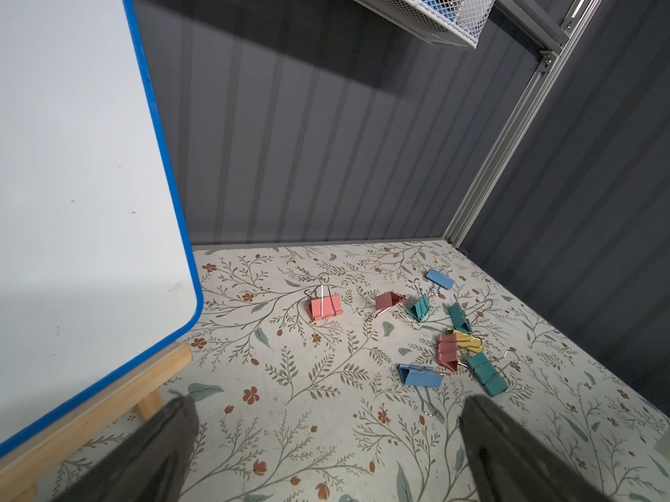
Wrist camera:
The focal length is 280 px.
Please report the offset of the blue clip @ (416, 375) from the fingertips as a signed x, y, z triple in cm along the camera axes x right, y down, z forward. -> (10.9, 9.1, 24.6)
